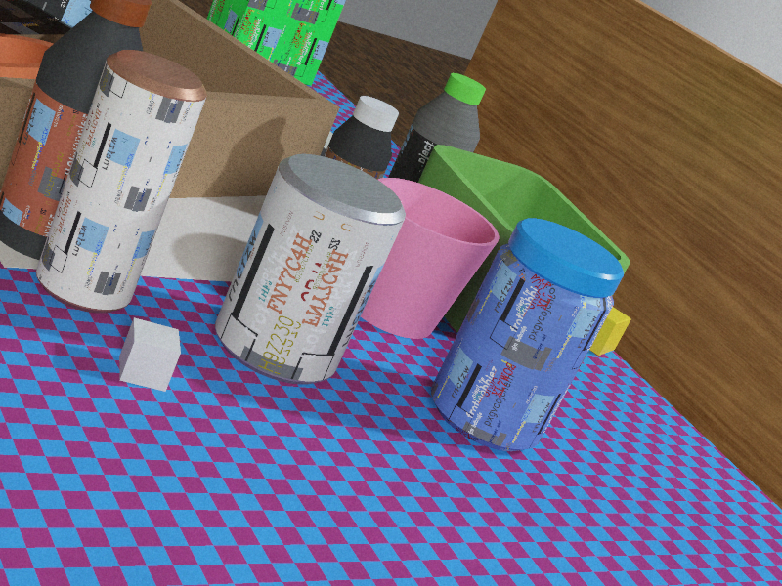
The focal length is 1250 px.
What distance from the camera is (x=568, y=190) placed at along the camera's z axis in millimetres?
1360

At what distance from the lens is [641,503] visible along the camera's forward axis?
2.412 feet

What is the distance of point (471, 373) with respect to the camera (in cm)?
70.5

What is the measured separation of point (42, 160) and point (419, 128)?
0.372 metres

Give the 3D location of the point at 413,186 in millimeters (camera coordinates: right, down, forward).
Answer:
(15, -72, 836)

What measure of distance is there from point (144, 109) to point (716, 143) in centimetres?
73.1

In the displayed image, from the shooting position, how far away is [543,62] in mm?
1415

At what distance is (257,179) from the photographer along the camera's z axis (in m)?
0.913

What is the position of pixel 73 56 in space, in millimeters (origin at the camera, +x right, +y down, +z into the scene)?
(-168, -125, 660)

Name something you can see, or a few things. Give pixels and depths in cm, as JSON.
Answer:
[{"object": "block", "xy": [150, 355], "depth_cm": 61.8}, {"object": "jar", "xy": [526, 335], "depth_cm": 68.5}]

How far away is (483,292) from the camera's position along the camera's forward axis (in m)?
0.707

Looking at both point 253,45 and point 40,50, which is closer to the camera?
point 40,50

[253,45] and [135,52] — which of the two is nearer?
[135,52]

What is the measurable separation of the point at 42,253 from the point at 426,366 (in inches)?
9.71

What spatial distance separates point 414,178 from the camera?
984 mm

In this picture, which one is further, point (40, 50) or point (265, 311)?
point (40, 50)

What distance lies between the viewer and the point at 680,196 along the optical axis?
4.042 ft

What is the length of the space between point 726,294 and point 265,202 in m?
0.632
